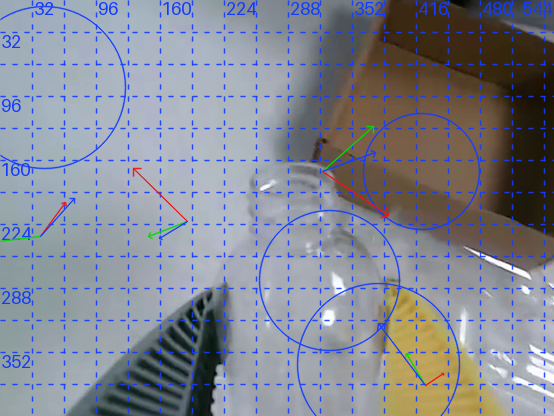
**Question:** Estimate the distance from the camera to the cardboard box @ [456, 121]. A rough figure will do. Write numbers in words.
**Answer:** Thirty-five centimetres.

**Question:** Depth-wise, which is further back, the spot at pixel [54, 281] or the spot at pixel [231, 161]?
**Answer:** The spot at pixel [231, 161].

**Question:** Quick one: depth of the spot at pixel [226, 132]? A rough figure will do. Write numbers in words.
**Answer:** Thirty-three centimetres.

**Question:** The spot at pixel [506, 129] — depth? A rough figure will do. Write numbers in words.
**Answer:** Thirty-five centimetres.

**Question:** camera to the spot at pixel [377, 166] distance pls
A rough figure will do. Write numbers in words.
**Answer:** Twenty-eight centimetres.

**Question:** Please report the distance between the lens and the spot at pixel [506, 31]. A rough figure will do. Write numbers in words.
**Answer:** Thirty-five centimetres.

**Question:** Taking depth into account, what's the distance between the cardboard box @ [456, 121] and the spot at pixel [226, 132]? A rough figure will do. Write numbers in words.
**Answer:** Seventeen centimetres.

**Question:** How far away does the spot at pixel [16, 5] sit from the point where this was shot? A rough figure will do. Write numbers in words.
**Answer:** Thirty-eight centimetres.

